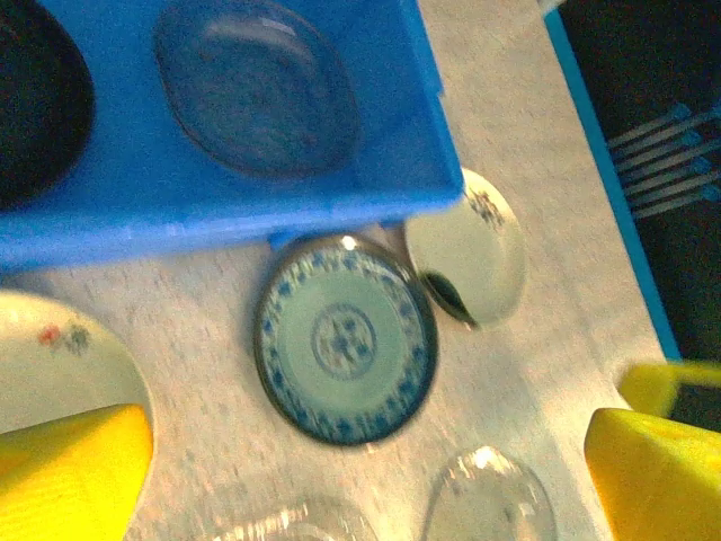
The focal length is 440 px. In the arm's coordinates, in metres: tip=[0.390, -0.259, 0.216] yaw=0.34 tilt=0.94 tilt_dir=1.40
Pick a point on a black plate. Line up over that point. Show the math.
Black plate: at (34, 102)
Where the gripper would land: (176, 417)
Offset right in the picture ~ -0.100 m
Offset up in the picture ~ 0.162 m
Picture right, in the arm's axes = (cos(yaw), sin(yaw)) = (cos(0.34), sin(0.34)) = (0.943, 0.333)
Picture up, in the arm's axes = (-sin(yaw), cos(yaw)) = (-0.333, 0.943)
Move = offset right * picture right + offset up * picture up = -0.100 * (0.943, 0.333) + 0.162 * (-0.333, 0.943) = (-0.148, 0.119) m
Goal = tip + move = (0.390, -0.259) + (-0.148, 0.119) = (0.242, -0.140) m
Length of the move = sqrt((-0.148)**2 + 0.119**2) = 0.190 m
Lined up to begin with (within 0.02 m)? 0.190 >= 0.02, so no
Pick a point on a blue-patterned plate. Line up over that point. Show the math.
Blue-patterned plate: at (344, 338)
Where the gripper would land: (176, 417)
Offset right in the picture ~ 0.108 m
Offset up in the picture ~ 0.055 m
Picture right, in the arm's axes = (cos(yaw), sin(yaw)) = (cos(0.34), sin(0.34)) = (0.943, 0.333)
Picture up, in the arm's axes = (-sin(yaw), cos(yaw)) = (-0.333, 0.943)
Move = offset right * picture right + offset up * picture up = 0.108 * (0.943, 0.333) + 0.055 * (-0.333, 0.943) = (0.084, 0.088) m
Goal = tip + move = (0.390, -0.259) + (0.084, 0.088) = (0.474, -0.171) m
Length of the move = sqrt(0.084**2 + 0.088**2) = 0.122 m
Lined up to begin with (within 0.02 m)? 0.122 >= 0.02, so no
